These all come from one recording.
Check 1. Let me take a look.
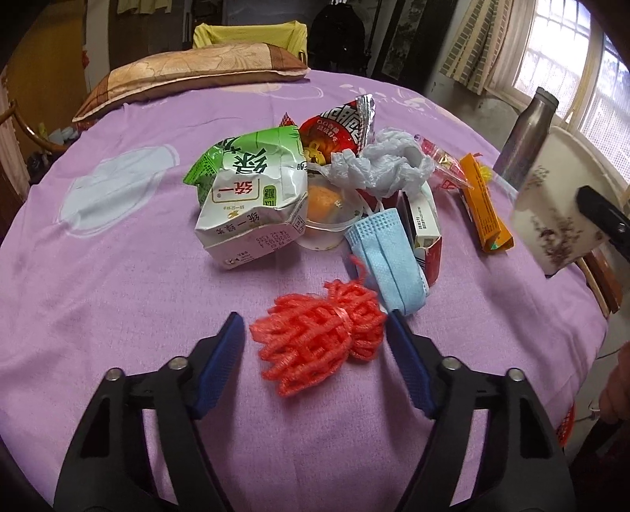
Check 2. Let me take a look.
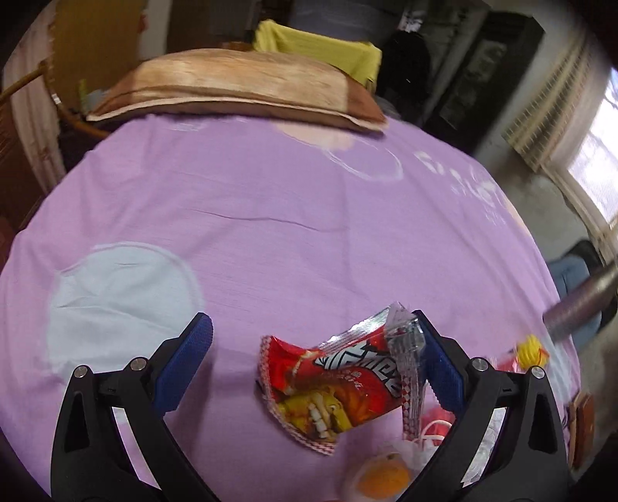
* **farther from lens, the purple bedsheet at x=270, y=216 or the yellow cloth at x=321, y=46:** The yellow cloth
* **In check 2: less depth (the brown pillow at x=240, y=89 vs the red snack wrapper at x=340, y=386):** The red snack wrapper
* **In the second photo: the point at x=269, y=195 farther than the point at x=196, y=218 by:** 0.044 m
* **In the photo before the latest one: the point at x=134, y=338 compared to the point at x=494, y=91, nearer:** The point at x=134, y=338
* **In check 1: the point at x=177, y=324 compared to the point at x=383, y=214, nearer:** The point at x=177, y=324
